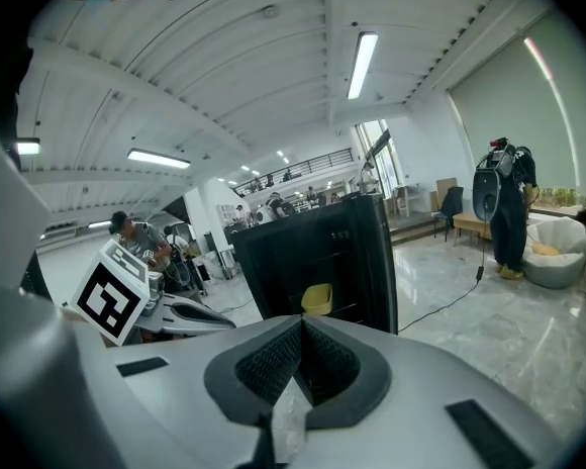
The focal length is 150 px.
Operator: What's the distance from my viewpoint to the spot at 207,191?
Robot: approx. 3.58 m
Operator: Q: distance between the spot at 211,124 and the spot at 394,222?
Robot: approx. 3.92 m
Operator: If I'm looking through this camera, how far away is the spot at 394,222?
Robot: approx. 2.97 m
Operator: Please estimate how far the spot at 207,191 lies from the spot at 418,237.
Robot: approx. 4.86 m
